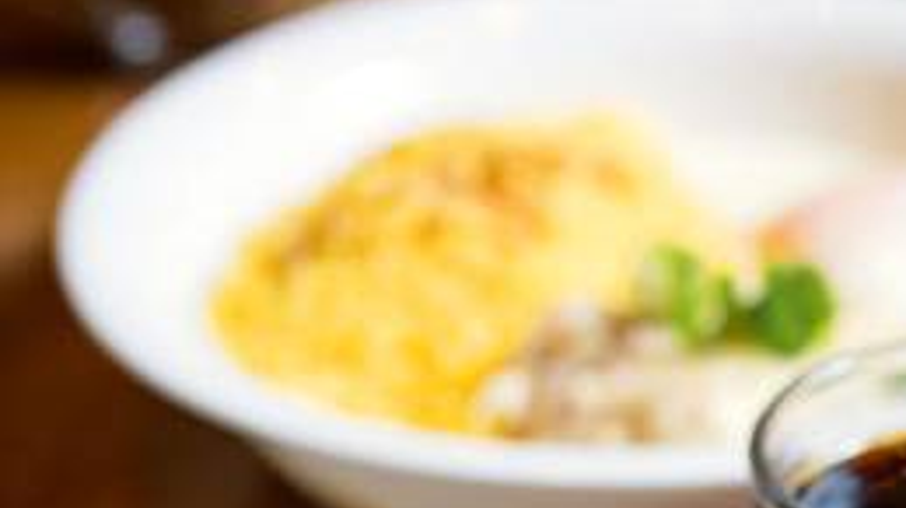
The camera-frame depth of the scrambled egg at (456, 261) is 807 mm.
